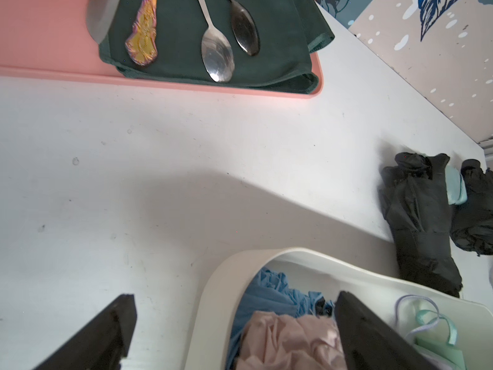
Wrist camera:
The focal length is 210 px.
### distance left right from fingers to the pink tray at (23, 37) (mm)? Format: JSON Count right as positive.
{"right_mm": -158}

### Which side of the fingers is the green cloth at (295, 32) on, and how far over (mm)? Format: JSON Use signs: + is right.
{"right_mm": 76}

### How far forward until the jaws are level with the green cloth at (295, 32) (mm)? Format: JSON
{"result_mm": 261}

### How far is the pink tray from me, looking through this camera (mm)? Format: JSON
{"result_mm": 156}

